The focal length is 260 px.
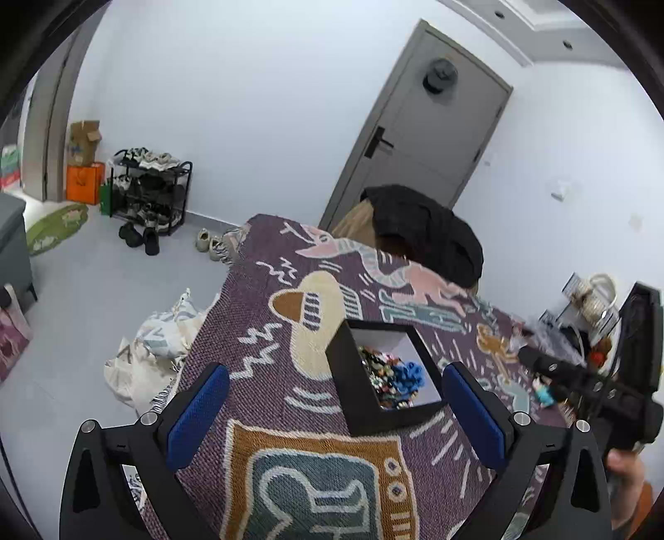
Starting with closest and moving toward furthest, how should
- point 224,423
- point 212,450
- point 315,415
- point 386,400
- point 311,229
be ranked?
point 212,450 < point 224,423 < point 315,415 < point 386,400 < point 311,229

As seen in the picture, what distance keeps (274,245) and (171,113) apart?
167.0 cm

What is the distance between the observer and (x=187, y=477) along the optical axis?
4.87 inches

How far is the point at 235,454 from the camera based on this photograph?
16.0 cm

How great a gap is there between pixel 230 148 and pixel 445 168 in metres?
1.506

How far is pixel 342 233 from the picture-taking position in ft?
2.534

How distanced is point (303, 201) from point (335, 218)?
0.258 m

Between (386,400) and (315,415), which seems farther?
(386,400)

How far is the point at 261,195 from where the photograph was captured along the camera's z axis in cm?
163.9

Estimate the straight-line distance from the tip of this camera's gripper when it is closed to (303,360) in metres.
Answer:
0.161

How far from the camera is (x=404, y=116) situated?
1355 mm

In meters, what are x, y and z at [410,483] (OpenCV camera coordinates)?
(0.076, 0.194, 0.192)

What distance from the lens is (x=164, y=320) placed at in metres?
0.493

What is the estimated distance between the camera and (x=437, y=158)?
5.046 ft

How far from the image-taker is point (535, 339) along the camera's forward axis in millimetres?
510

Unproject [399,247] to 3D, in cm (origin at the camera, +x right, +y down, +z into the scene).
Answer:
(19.9, -12.5, 75.6)

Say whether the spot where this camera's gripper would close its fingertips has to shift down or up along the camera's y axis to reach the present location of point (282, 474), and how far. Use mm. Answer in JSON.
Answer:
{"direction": "down", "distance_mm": 118}

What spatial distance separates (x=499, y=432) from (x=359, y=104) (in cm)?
175.5

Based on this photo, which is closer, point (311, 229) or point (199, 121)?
point (311, 229)

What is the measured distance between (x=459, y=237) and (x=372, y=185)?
103.7 centimetres

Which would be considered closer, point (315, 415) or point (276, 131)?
point (315, 415)

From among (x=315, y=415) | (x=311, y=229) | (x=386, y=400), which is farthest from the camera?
(x=311, y=229)

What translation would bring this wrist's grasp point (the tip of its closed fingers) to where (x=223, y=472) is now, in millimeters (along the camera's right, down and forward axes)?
(-84, 105, 14)

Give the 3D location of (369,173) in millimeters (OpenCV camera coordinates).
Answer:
(239, -779, 1600)

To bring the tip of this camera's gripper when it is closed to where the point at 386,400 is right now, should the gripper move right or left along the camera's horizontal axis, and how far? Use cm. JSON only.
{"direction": "right", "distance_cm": 5.5}

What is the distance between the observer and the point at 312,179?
160.8cm

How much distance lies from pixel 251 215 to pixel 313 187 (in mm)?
488
